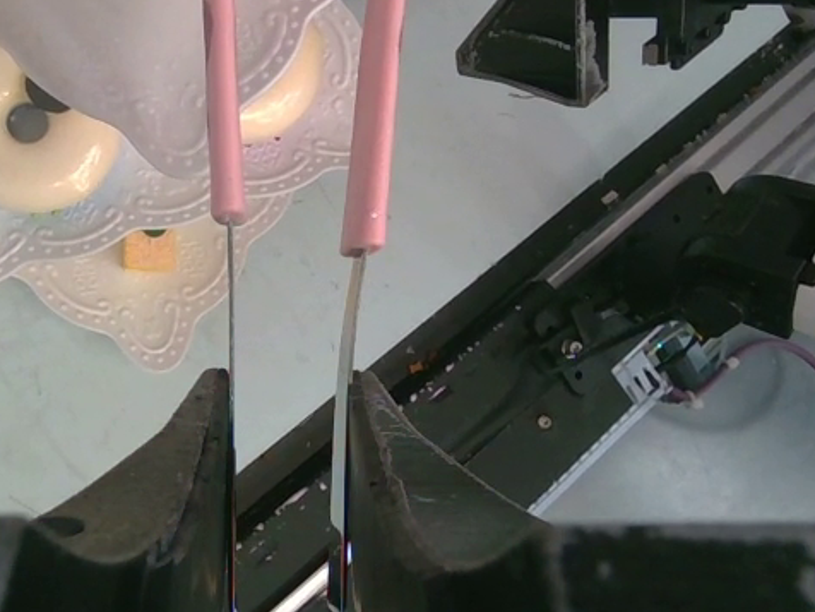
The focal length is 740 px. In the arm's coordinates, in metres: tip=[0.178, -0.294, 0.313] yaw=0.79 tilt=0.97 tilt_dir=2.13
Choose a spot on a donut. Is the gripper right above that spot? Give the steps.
Donut: pixel (28, 151)
Spot straight below the gripper: (144, 354)
Offset right in the picture ≈ -0.058 m
Offset up in the picture ≈ 0.079 m
Picture right, in the arm's axes = (cos(yaw), sin(yaw)) = (cos(0.79), sin(0.79)) = (0.704, 0.710)
Picture up, in the arm's axes = (-sin(yaw), cos(yaw)) = (-0.710, 0.704)
Move = offset right × picture right + offset up × picture up = -0.058 × (0.704, 0.710) + 0.079 × (-0.710, 0.704) = (-0.097, 0.014) m
Target = tip + move = (0.178, -0.294) + (-0.097, 0.014) = (0.081, -0.280) m
Length of the move = √((-0.097)² + 0.014²) = 0.098 m
Lined up (within 0.02 m)? 0.098 ≥ 0.02, so no
